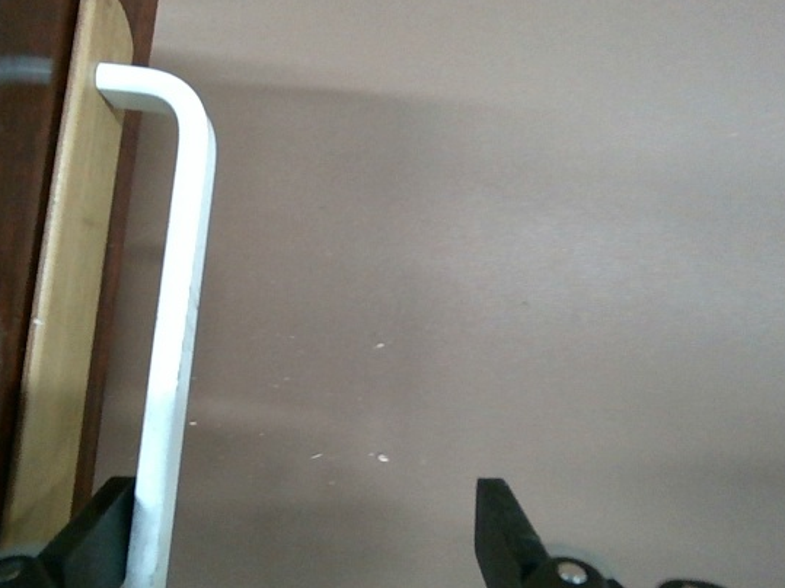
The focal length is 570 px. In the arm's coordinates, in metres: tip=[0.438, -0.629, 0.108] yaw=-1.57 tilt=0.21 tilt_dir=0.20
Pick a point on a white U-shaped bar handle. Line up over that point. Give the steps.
White U-shaped bar handle: at (131, 88)
Spot straight below the gripper: (335, 447)
Offset right in the image ≈ -0.043 m
Offset up in the image ≈ 0.116 m
Image right, in the arm's axes = (cos(yaw), sin(yaw)) = (cos(-1.57), sin(-1.57)) = (0.001, -1.000)
Image up, in the arm's axes = (-sin(yaw), cos(yaw)) = (1.000, 0.001)
Move = offset right × image right + offset up × image up = -0.043 × (0.001, -1.000) + 0.116 × (1.000, 0.001) = (0.116, 0.043) m
Target = tip + move = (0.438, -0.629) + (0.116, 0.043) = (0.554, -0.586) m
Distance to move = √(0.116² + 0.043²) = 0.124 m
Lined up to begin with (within 0.02 m)? 0.124 ≥ 0.02, so no
